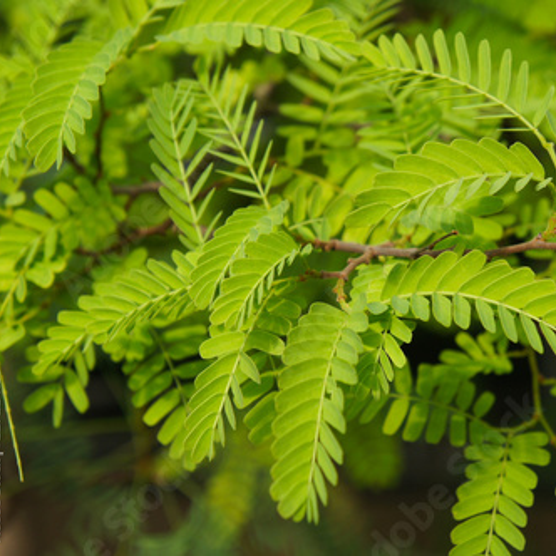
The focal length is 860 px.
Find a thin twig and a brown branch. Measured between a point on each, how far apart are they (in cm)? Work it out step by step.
Thin twig: at (99, 138), depth ≈ 36.6 cm
Brown branch: at (426, 250), depth ≈ 30.8 cm
Difference across the image ≈ 14.5 cm
Depth difference = 36.6 - 30.8 = 5.8 cm
Straight-line distance = √(difference across the image² + depth difference²) = √(14.5² + 5.8²) = 15.6 cm
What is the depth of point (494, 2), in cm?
47.3
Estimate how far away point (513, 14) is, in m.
0.476
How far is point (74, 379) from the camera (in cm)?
35.8
